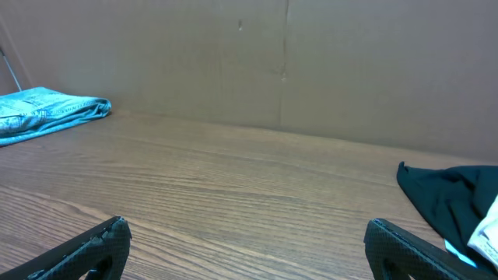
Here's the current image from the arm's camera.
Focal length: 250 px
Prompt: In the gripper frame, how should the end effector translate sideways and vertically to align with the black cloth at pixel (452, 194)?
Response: You'd move 32.3 cm to the right and 17.1 cm down.

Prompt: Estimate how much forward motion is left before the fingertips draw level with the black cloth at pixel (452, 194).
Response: Looks like 25.3 cm.

